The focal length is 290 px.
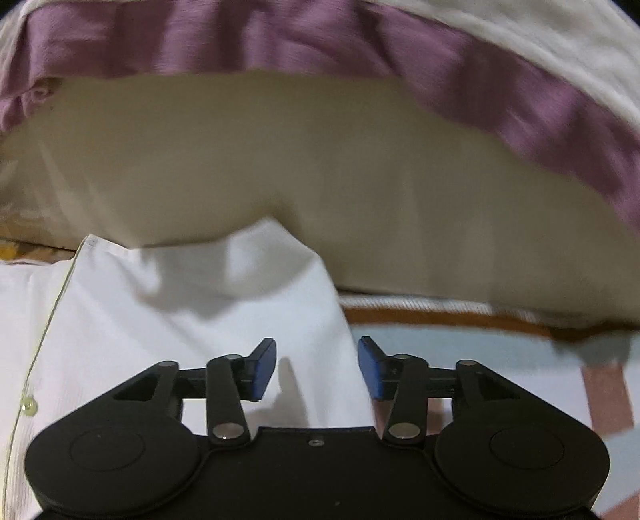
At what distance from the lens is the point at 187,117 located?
0.430ft

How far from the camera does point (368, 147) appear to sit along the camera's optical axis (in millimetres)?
127

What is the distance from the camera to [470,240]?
0.481 ft

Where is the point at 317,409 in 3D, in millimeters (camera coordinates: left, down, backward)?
(-2, 74, -161)

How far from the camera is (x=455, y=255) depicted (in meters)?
0.157

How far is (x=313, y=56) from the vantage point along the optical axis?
0.091m

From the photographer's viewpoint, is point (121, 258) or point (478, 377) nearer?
point (478, 377)

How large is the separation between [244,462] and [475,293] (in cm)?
17.6

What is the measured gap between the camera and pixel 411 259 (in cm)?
16.8

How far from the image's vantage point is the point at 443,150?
4.60 inches

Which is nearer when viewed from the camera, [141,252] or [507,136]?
[507,136]

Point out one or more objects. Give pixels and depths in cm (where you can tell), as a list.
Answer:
- shirt (160, 320): 19.0 cm
- button (28, 407)
- bedspread (520, 360): 17.4 cm

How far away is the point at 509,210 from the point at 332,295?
118 mm

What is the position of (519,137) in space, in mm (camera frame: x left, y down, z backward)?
(-86, -60, -92)

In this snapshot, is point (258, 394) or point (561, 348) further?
point (561, 348)

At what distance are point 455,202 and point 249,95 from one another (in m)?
0.113

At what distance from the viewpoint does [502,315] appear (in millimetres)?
188

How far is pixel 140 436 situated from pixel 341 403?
130 mm
